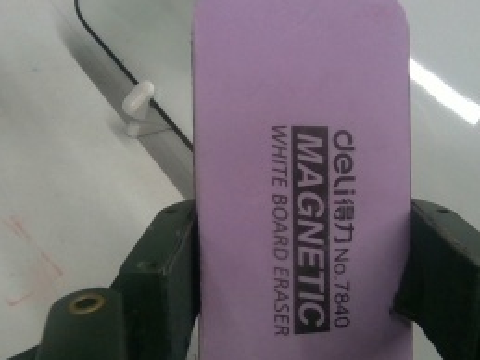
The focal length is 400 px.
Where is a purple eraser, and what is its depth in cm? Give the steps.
Location: (301, 45)
Edges: (198, 208), (407, 206)
Size in the image = √((407 - 198)² + (208 - 206)²) = 209 px
Real size ≈ 4.6 cm
Depth = focal length × real size / size in the image = 400 × 4.6 / 209 = 8.8 cm
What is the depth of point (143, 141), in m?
0.25
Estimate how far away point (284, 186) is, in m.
0.09
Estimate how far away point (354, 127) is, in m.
0.09
